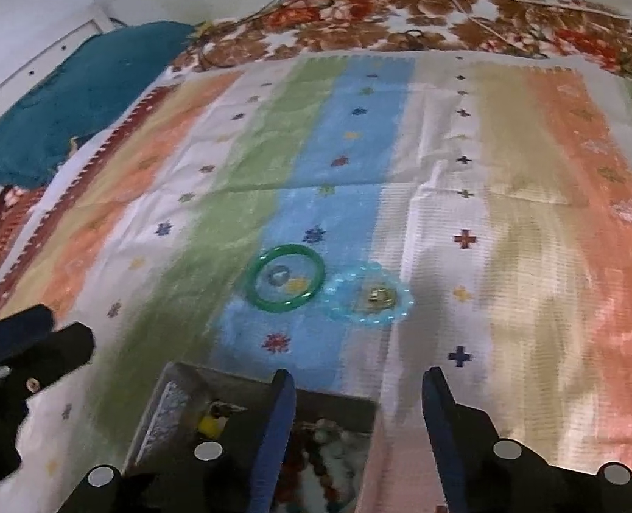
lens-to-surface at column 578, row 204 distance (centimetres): 30.3
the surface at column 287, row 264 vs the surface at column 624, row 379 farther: surface at column 287, row 264
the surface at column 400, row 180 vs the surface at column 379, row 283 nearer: surface at column 379, row 283
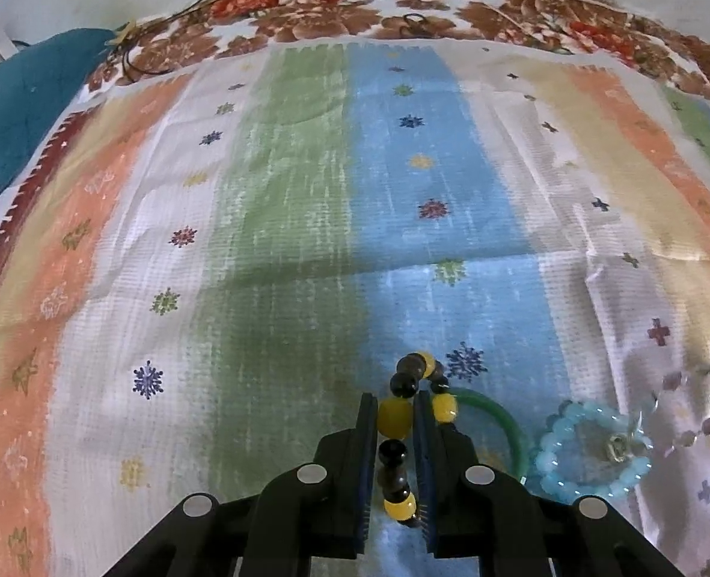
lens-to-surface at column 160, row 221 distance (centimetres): 26.5
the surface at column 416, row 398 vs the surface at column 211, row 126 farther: surface at column 211, row 126
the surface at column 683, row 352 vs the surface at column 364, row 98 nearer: surface at column 683, row 352
